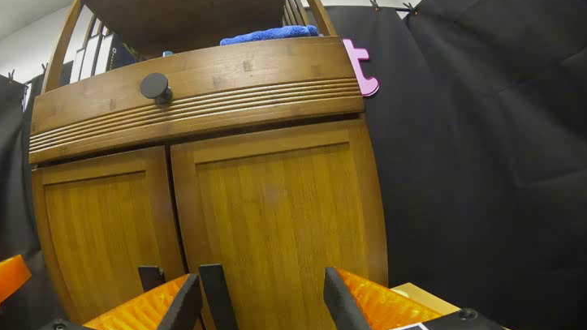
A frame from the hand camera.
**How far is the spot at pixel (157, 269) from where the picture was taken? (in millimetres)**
Roughly 272 millimetres.

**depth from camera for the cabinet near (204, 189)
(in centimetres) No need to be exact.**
Looks like 31 centimetres.

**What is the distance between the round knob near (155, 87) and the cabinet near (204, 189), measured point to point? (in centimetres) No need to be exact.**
Roughly 16 centimetres in a straight line.

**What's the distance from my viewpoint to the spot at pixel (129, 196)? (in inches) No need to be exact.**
12 inches from the camera.

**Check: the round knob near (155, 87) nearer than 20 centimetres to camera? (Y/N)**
N

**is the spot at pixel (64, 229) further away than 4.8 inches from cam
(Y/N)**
Y

